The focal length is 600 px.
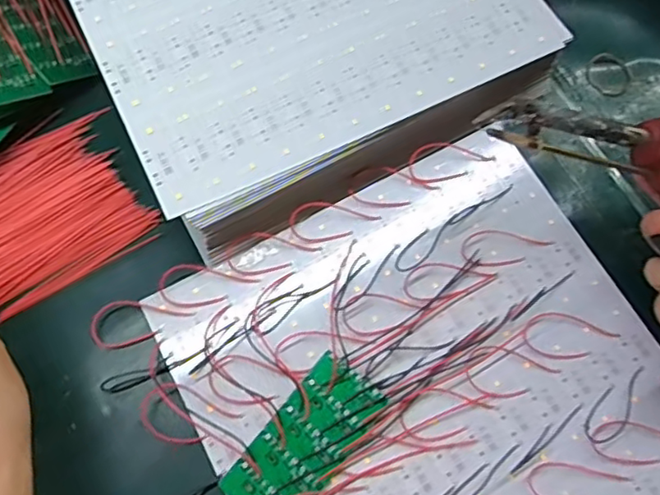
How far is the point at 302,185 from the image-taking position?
0.390 meters

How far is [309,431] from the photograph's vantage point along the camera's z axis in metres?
0.356

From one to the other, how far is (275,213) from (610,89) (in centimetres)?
26.9

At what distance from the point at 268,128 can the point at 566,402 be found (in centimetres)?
24.7

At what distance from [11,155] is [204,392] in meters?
0.216

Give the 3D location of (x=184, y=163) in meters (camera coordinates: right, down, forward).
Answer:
(-0.086, -0.050, 0.351)

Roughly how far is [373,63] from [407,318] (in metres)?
0.164

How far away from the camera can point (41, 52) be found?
0.411 m

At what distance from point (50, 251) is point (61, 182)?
0.159 ft

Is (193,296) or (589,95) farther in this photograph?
(589,95)

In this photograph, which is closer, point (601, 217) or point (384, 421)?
point (384, 421)

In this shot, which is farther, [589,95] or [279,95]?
[589,95]

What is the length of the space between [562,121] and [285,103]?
6.35 inches

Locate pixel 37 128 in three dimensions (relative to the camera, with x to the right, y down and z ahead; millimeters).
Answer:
(-211, -86, 423)

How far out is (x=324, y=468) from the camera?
0.350 meters

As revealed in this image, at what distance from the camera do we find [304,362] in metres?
0.375

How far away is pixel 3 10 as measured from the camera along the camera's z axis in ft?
1.357

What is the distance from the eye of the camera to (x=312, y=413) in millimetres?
359

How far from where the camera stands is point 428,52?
0.386m

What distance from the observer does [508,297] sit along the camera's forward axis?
0.394 meters

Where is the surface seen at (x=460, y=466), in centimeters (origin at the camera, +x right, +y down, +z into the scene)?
(7.7, 12.8, 36.2)
